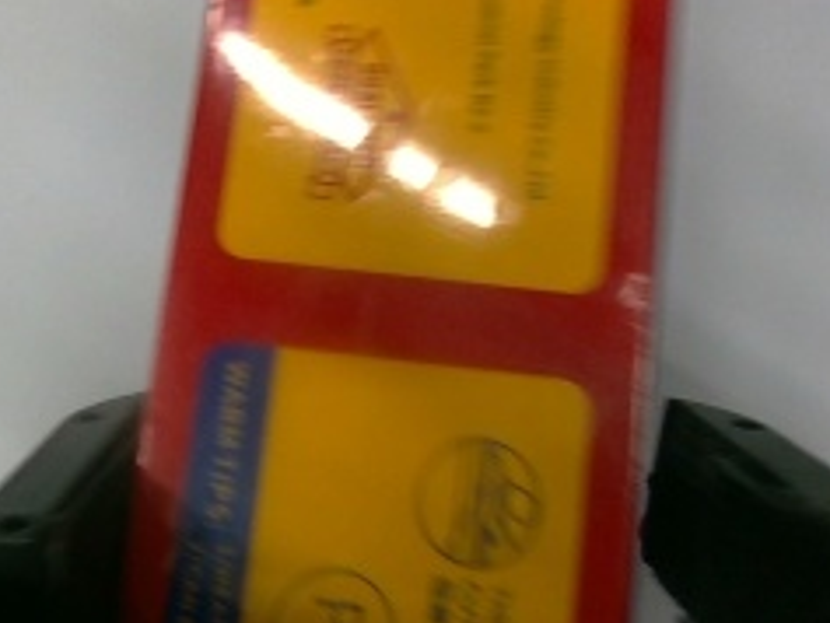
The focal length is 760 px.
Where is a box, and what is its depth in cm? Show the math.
Position in the image: (383, 561)
Edges: (150, 394), (636, 434)
Span in the image = sqrt((636 - 150)^2 + (434 - 394)^2) = 488 px
Physical span ≈ 5.1 cm
Depth = focal length * physical span / span in the image = 760 * 5.1 / 488 = 7.9 cm
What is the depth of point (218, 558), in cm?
8.0
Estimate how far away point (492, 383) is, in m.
0.079
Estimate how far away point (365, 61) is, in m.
0.083
